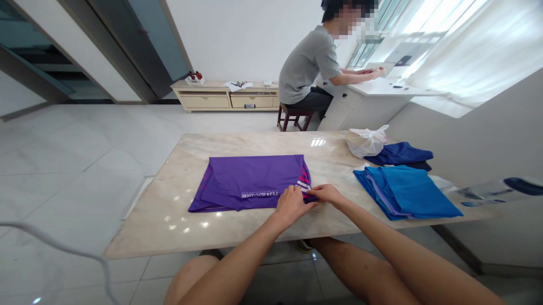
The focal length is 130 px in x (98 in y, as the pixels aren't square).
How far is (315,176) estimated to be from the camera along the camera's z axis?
23.63 inches

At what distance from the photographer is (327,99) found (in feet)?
3.802

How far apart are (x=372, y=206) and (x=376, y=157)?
337mm

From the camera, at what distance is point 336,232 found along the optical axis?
0.428m

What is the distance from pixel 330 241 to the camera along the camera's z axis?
0.484 meters

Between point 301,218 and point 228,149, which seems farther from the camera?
point 228,149

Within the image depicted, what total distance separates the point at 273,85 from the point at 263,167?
5.610ft

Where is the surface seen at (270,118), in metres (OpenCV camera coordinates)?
(0.017, -0.649, 1.865)

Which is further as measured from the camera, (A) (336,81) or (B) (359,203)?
(A) (336,81)

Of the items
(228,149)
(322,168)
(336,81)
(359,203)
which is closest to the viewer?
(359,203)

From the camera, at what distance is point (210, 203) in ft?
1.543

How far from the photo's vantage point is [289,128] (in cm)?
184.4

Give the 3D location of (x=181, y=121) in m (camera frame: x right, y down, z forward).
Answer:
(-1.235, -0.595, 1.854)

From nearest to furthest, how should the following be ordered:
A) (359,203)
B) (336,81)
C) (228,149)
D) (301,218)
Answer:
(301,218) → (359,203) → (228,149) → (336,81)

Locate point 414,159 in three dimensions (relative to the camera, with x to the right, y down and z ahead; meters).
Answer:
(0.679, 0.037, 0.616)

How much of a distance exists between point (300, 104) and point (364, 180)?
0.968 meters

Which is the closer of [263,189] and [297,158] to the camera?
[263,189]

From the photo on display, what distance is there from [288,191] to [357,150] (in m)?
0.484

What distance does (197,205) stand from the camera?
46.1 centimetres

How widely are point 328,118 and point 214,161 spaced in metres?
1.132

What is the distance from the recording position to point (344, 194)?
1.776ft

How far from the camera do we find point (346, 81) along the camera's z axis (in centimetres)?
88.0

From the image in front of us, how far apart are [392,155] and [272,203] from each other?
65.7 cm
